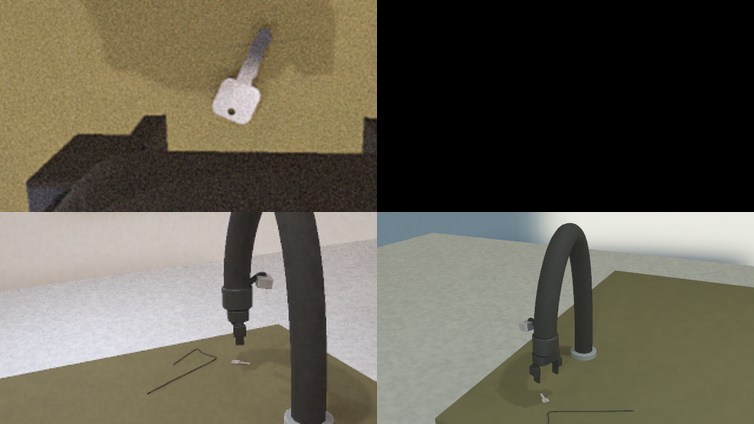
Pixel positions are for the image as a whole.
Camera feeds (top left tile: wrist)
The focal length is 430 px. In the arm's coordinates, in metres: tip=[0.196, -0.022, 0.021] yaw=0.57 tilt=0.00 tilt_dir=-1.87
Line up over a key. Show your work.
Key: pixel (242, 86)
Going straight down, the gripper lands at: (264, 83)
Gap right in the image ≈ -0.011 m
Gap up in the image ≈ -0.001 m
Image right, in the arm's axes = (cos(yaw), sin(yaw)) = (cos(0.57), sin(0.57)) = (0.842, 0.540)
Image up, in the arm's axes = (-sin(yaw), cos(yaw)) = (-0.540, 0.842)
Move = gap right × image right + gap up × image up = -0.011 × (0.842, 0.540) + (-0.001) × (-0.540, 0.842) = (-0.009, -0.007) m
New position = tip + move = (0.196, -0.022) + (-0.009, -0.007) = (0.187, -0.029) m
Length of the move = √((-0.009)² + (-0.007)²) = 0.011 m
Already lined up (within 0.02 m)? 0.011 < 0.02, so yes
